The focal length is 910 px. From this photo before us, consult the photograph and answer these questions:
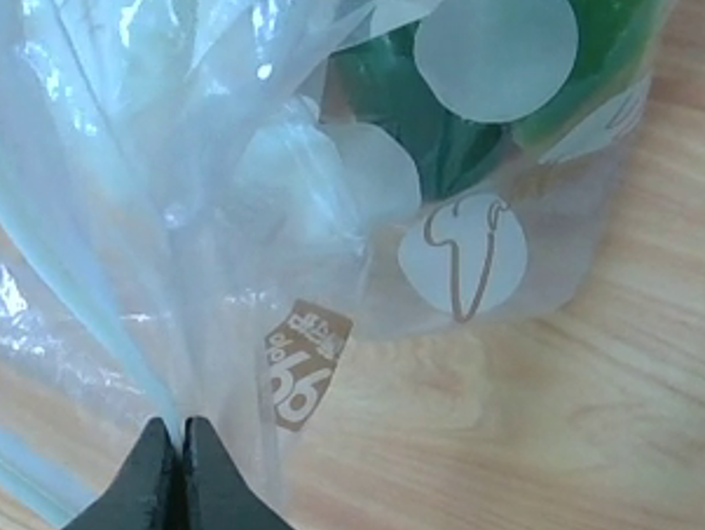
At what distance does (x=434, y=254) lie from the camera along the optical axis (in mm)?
213

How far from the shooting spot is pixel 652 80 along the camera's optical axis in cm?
22.4

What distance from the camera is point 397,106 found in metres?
0.183

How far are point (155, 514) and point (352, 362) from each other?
0.482 feet

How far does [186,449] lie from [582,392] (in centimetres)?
13.1

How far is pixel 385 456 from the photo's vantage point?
0.796ft

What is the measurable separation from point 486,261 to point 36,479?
15.3 centimetres

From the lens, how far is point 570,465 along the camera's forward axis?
9.14 inches

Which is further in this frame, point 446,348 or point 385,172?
point 446,348

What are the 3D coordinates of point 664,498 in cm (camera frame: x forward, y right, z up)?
(22.8, 7.3, -5.6)

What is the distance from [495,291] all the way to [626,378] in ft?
0.124

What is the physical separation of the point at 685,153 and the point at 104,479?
0.180 meters

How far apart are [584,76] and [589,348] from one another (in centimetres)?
7.1

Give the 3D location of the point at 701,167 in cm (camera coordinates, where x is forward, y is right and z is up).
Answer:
(22.3, 7.7, 2.2)

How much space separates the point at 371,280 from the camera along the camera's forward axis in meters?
0.218

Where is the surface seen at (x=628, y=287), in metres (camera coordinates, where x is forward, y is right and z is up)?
(0.227, 0.064, -0.006)

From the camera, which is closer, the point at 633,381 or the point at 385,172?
the point at 385,172

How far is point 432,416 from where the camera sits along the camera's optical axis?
0.239 m

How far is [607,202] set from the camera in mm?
227

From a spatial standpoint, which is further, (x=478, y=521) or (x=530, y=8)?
(x=478, y=521)

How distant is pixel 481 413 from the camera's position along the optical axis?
23.7 centimetres
